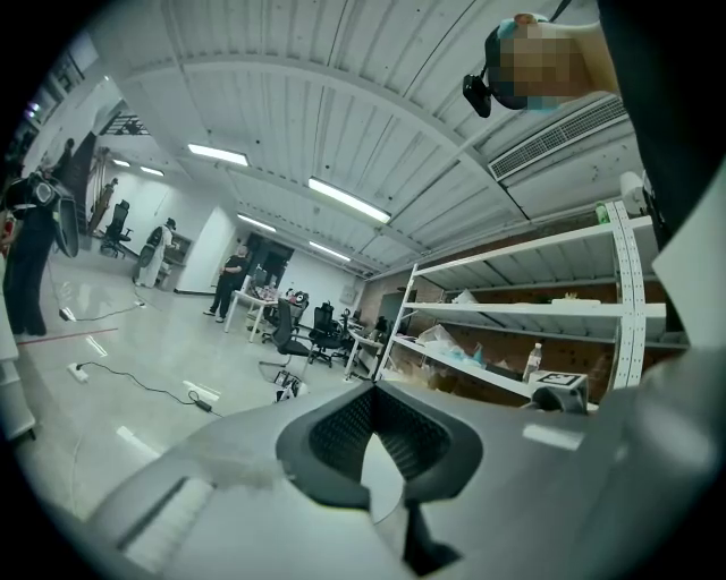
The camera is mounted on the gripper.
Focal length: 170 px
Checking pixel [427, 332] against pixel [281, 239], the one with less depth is pixel [427, 332].
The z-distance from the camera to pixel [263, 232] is 4.4 metres.
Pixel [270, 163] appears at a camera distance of 2.1 metres.
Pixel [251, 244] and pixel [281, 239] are 1.0 metres apart.
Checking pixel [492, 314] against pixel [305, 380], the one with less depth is pixel [492, 314].
